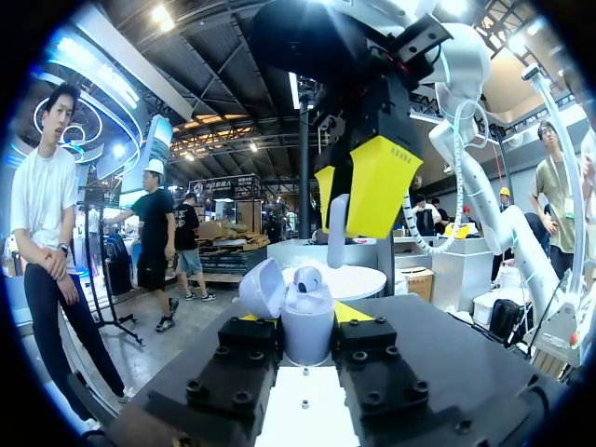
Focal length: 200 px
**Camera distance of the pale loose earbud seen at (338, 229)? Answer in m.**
I'd say 0.080 m.

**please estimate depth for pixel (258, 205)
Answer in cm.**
About 541.4 cm from the camera.

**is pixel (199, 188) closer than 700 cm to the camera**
yes

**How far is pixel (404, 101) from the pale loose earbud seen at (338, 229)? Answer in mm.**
My estimate is 68 mm.

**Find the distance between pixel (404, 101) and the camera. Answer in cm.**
Its depth is about 6.9 cm.

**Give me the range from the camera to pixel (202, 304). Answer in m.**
2.036 m from the camera.

